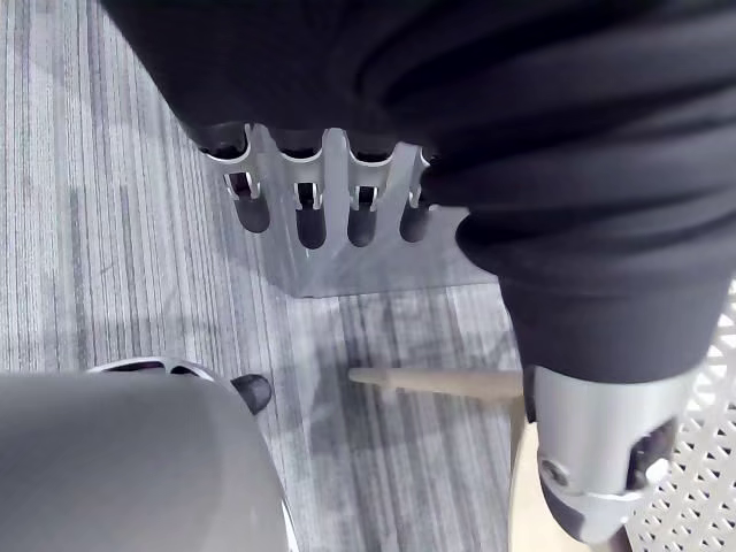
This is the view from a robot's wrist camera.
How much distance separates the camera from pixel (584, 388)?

7.1 centimetres

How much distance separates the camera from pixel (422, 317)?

69.0 centimetres

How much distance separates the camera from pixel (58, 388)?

13.3 centimetres

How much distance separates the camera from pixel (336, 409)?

61.1 centimetres

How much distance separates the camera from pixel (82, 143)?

56.5 centimetres

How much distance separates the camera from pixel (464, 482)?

65.2 centimetres

